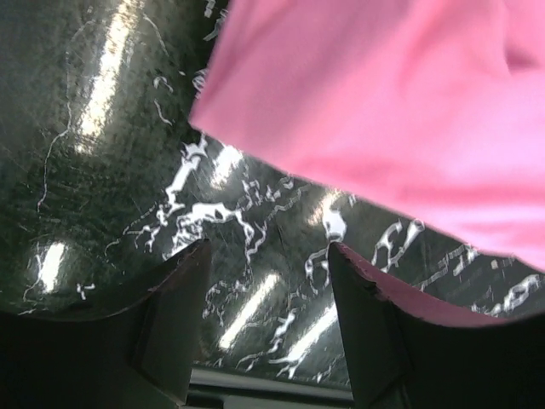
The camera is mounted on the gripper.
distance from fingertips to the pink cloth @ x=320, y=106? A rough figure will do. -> 73 millimeters
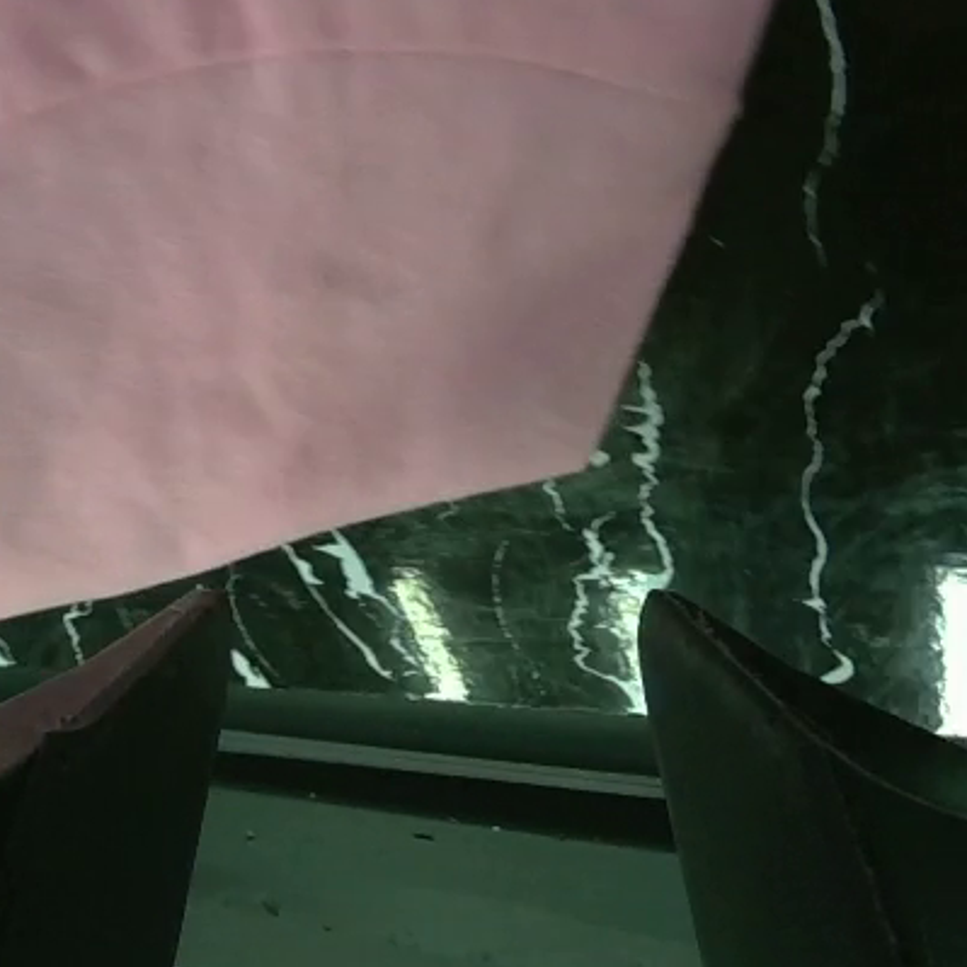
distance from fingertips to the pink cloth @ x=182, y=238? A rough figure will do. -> 76 millimeters
